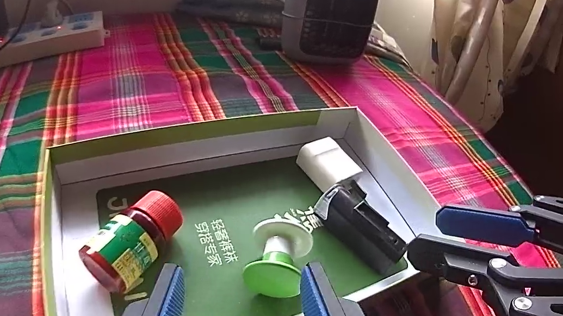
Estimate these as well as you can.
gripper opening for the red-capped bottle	3.1cm
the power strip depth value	34.2cm
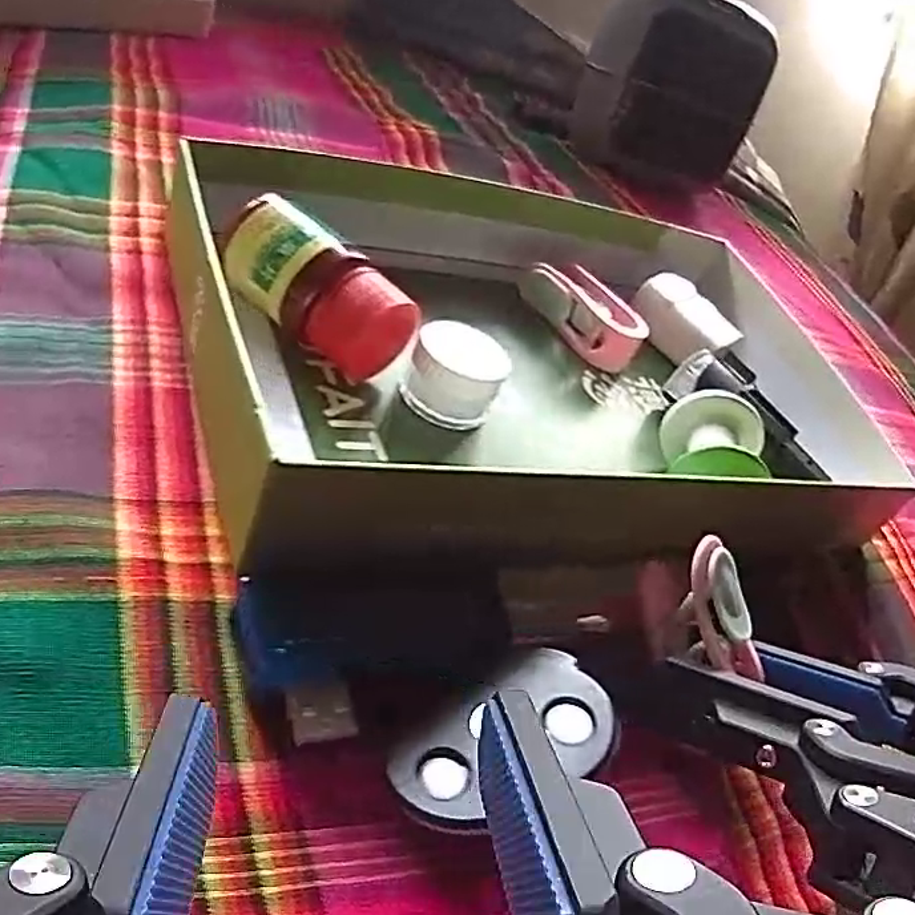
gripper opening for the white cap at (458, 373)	2.6cm
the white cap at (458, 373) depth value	21.6cm
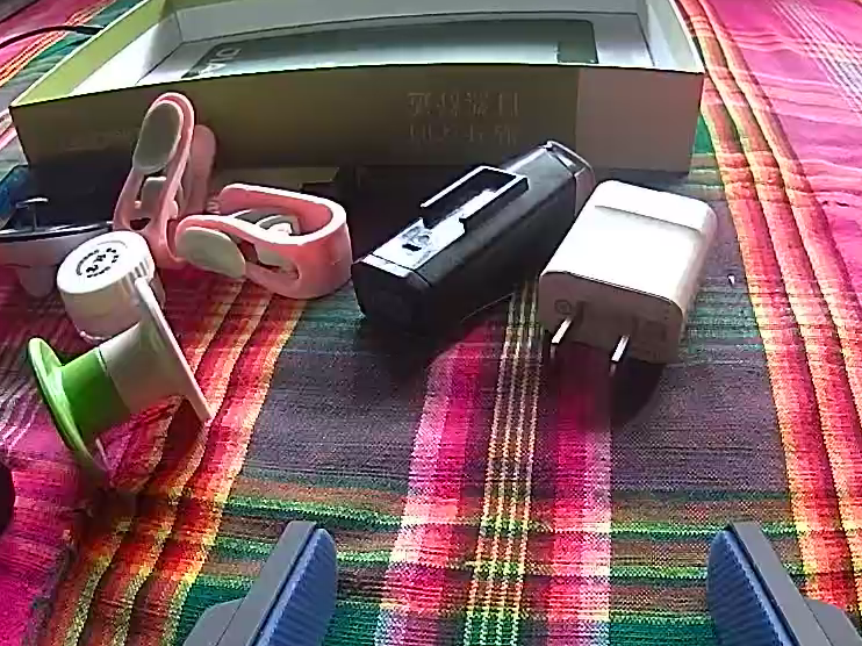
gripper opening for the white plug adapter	3.2cm
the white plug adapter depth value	15.0cm
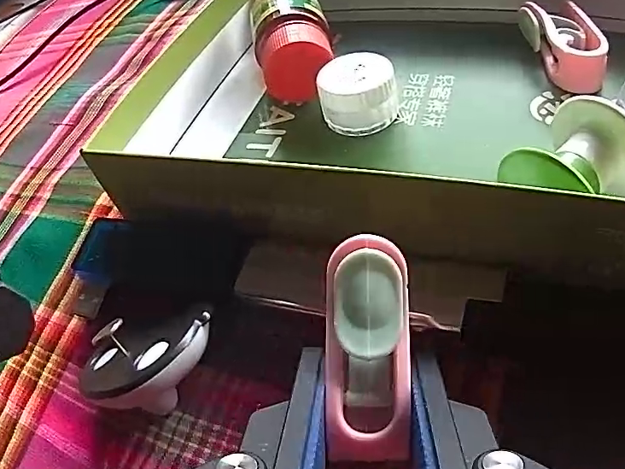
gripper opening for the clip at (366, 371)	1.7cm
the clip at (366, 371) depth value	10.5cm
